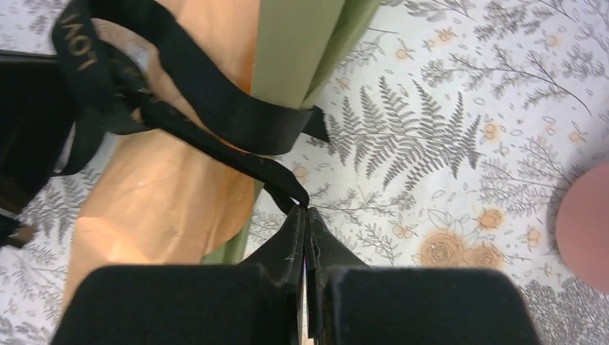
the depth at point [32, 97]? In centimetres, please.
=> About 14.0 centimetres
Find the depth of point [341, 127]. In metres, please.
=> About 0.282 metres
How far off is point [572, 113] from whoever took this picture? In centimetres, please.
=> About 28.1 centimetres
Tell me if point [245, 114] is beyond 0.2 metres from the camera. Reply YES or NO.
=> NO
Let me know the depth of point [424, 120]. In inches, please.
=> About 11.1 inches
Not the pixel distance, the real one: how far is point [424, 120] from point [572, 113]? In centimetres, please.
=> About 13.7 centimetres
